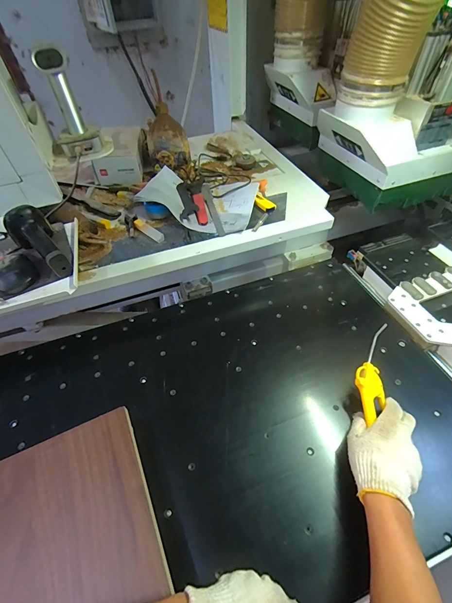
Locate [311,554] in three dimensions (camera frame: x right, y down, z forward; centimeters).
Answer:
(12.3, 36.2, 42.3)

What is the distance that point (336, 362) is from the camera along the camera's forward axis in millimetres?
629

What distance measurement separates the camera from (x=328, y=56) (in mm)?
990

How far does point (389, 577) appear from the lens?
32.9 cm

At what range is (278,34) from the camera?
3.032 feet

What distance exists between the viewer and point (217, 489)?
0.479 metres

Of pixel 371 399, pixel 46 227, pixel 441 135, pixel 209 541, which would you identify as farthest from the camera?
pixel 441 135

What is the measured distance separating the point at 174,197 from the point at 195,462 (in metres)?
0.619

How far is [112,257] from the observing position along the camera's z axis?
67.9 cm

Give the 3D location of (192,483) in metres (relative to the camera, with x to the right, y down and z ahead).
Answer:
(-0.055, 0.301, 0.488)

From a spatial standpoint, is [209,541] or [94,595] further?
[209,541]

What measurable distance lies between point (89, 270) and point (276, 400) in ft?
1.582

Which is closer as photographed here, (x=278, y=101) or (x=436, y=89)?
(x=436, y=89)

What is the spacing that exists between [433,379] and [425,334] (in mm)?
102

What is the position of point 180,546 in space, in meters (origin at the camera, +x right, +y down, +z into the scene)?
(-0.067, 0.359, 0.432)

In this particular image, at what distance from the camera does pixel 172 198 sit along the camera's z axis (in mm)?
770

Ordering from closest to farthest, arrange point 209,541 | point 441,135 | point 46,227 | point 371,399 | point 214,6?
point 209,541 < point 371,399 < point 46,227 < point 441,135 < point 214,6

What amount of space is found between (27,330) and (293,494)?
1010mm

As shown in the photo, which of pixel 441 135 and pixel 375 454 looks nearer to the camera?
pixel 375 454

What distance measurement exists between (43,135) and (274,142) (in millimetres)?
1208

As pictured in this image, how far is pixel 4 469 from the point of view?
1.412 ft

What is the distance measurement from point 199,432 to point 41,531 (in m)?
0.257

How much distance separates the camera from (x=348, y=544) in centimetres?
43.3
